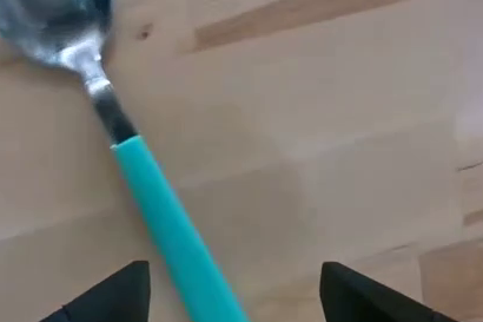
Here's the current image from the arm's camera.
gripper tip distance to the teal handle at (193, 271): 3.3 centimetres.
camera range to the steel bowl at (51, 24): 12.1 centimetres.
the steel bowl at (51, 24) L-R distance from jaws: Left by 6.0 centimetres.
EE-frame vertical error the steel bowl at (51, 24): Up by 7.2 centimetres.
